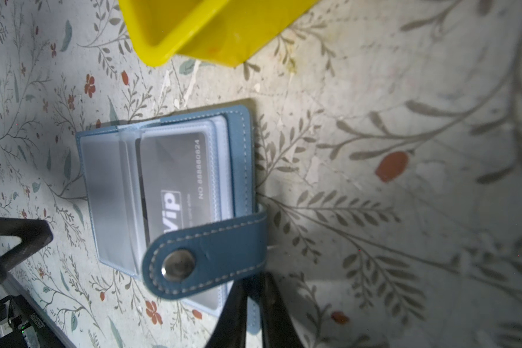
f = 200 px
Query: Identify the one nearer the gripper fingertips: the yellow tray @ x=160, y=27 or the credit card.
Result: The credit card.
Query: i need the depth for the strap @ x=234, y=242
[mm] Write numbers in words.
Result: Seventy-one millimetres.
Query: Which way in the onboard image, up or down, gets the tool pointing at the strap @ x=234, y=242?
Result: Up.
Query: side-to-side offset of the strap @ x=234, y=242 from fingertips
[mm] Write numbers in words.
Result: Left: eight millimetres.
